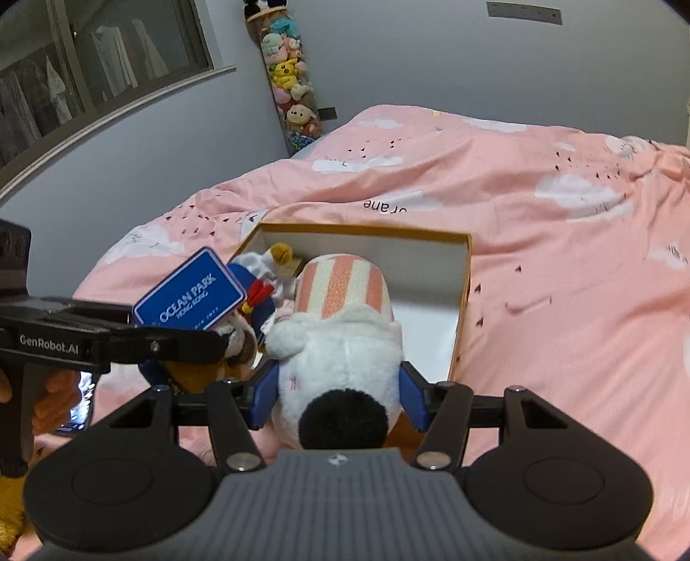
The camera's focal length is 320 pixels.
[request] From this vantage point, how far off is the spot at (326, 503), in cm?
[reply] 4.2 centimeters
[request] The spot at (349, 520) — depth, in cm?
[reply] 3.8 centimeters
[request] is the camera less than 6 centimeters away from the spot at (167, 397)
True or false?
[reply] false
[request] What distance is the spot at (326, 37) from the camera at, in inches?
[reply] 63.3 inches
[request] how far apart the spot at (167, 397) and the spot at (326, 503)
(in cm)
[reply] 6.1 centimeters
